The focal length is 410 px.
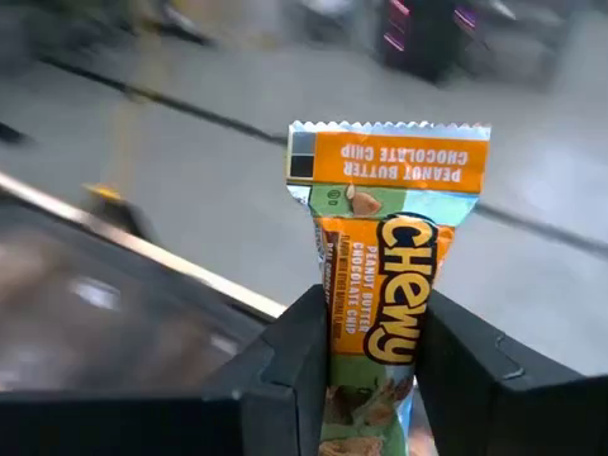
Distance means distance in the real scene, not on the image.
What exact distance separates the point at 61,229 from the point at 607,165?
226.8cm

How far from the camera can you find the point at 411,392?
92 mm

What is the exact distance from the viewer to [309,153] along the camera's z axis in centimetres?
8.7

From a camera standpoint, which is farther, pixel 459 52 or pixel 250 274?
pixel 459 52

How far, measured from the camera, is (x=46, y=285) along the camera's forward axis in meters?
0.465

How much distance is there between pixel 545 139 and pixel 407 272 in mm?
2363

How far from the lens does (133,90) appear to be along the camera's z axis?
95.44 inches

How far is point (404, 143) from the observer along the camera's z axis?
0.083 metres

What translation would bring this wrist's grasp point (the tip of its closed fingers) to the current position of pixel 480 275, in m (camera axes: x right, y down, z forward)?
(0.636, 0.156, 1.375)

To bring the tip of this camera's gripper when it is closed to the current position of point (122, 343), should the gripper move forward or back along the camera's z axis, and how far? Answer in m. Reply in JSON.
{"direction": "forward", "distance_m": 0.308}

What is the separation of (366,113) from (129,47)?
1668 millimetres

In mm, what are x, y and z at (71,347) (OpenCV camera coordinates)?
(-228, 118, 416)

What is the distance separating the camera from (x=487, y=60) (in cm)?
262.3

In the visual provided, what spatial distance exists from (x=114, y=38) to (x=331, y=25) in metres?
1.479

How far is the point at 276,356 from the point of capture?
66 millimetres

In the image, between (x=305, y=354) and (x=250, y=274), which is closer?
(x=305, y=354)

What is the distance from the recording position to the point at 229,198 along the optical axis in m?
1.823

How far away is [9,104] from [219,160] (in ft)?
4.140

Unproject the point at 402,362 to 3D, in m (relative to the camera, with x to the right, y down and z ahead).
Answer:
(0.022, 0.029, 0.089)

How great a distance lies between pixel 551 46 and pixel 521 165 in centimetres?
122.6

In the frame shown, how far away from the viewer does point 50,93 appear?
238.1 centimetres

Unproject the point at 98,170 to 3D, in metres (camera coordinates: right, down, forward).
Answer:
(-0.937, -0.263, 1.937)

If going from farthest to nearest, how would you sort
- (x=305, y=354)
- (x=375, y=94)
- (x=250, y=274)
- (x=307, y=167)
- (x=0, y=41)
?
(x=0, y=41), (x=375, y=94), (x=250, y=274), (x=307, y=167), (x=305, y=354)

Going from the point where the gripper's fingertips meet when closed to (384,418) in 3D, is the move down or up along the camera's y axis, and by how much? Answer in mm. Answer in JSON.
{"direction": "down", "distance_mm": 24}

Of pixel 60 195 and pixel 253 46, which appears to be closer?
pixel 60 195

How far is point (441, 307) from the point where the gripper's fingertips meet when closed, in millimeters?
26

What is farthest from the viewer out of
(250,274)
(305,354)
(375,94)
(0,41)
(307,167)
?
(0,41)
